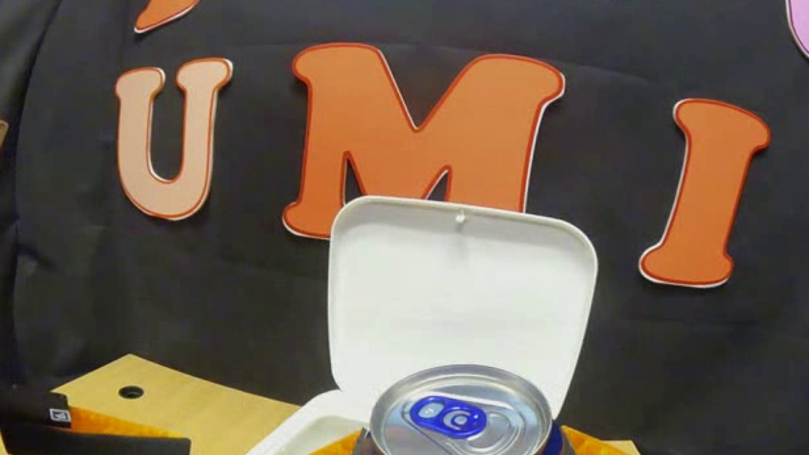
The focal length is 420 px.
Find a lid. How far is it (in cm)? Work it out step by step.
Location: (461, 279)
Edges: (328, 309), (590, 309)
Size in pixels = 590 - 328 = 262 px
Actual size ≈ 18.8 cm
Distance from the camera = focal length * actual size / size in pixels = 420 * 18.8 / 262 = 30.1 cm
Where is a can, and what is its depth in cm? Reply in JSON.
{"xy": [461, 450], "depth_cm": 11.0}
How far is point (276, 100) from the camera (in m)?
0.508
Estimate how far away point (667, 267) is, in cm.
50.7
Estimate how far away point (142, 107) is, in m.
0.535
